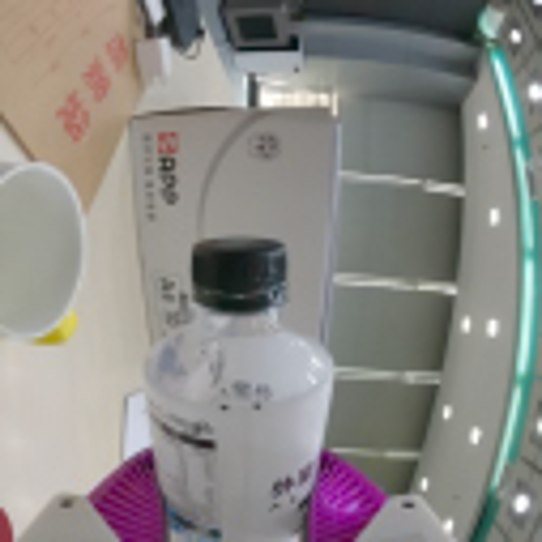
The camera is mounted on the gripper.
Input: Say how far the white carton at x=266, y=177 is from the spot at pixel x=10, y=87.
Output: That's roughly 0.8 ft.
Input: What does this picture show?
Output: A clear bottle with a dark cap is held between purple gripper fingers in front of a pale printed box, with a white cup at the left and a room with ceiling lights behind.
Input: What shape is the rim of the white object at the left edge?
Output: Round
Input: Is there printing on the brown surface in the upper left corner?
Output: Yes, there are red characters printed on it.
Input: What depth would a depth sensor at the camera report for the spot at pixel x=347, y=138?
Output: 16.0 ft or so.
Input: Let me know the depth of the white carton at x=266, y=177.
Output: Depth: 1.2 ft.
